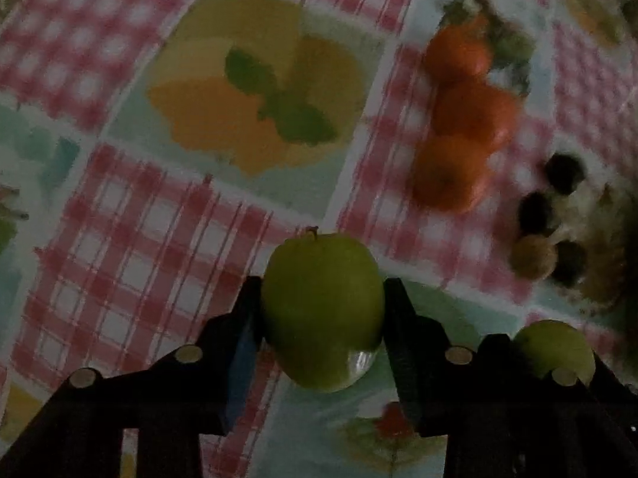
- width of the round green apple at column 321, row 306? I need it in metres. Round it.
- 0.04 m
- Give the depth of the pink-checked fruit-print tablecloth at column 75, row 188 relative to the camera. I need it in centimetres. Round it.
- 15 cm
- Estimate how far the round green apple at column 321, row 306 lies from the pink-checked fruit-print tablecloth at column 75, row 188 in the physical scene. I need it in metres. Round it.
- 0.13 m
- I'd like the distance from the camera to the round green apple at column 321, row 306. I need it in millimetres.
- 99 mm
